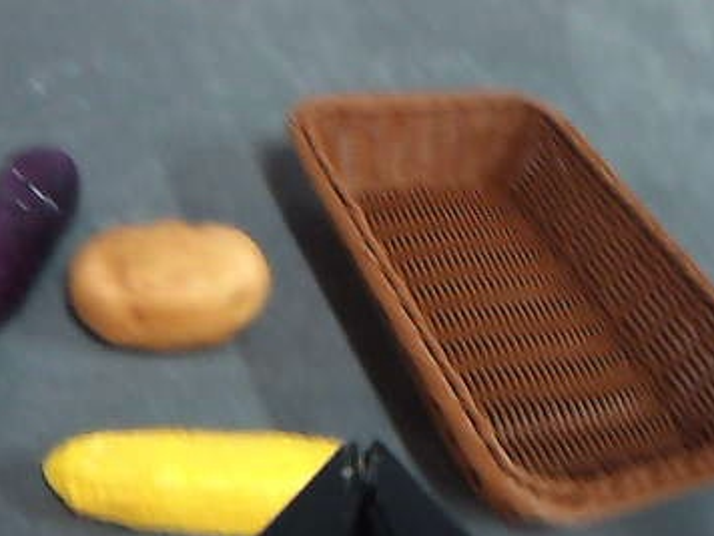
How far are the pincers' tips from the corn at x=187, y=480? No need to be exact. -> The corn at x=187, y=480 lies roughly 10 in from the fingertips.
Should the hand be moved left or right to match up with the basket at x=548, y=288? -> Measured against the claw, the basket at x=548, y=288 lies right.
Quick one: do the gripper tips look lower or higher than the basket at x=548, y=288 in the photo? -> The gripper tips are lower in the photo.
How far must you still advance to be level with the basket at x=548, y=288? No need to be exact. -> The basket at x=548, y=288 lies ahead of the gripper tips, along the gripper axis, by 16 in.
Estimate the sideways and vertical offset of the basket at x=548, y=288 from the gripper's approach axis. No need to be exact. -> The sideways and vertical offset from the gripper's axis to the basket at x=548, y=288 is 4 in to the right and 5 in down.
